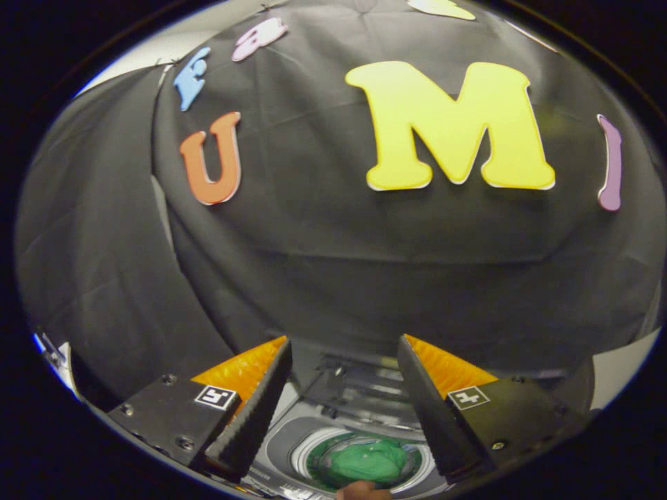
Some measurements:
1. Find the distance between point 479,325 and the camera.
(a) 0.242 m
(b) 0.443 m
b
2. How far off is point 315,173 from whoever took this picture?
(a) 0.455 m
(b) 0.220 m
a
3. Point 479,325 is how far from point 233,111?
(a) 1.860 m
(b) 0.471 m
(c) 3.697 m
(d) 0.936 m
d
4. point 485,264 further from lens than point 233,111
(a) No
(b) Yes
a
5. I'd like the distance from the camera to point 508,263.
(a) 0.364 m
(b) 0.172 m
a
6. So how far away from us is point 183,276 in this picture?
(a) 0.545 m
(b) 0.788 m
b
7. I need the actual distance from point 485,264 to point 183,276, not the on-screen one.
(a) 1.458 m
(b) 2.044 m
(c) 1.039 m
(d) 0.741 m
c
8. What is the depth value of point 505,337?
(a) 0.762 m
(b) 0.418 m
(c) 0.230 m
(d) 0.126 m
b
